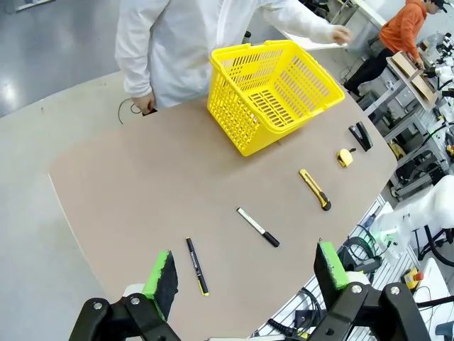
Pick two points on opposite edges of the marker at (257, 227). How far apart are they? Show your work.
True size ≈ 13.8 cm
Edges: (237, 208), (278, 246)
Apparent size = √((278 - 237)² + (246 - 208)²) = 56 px
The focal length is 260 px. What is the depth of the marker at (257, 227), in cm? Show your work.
Depth = focal length × true size / apparent size = 260 × 13.8 / 56 = 64.1 cm
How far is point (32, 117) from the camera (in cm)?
138.5
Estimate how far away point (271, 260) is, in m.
0.59
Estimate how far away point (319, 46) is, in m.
1.21
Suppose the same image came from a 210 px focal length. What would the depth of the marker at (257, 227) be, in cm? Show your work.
Depth = focal length × true size / apparent size = 210 × 13.8 / 56 = 51.8 cm
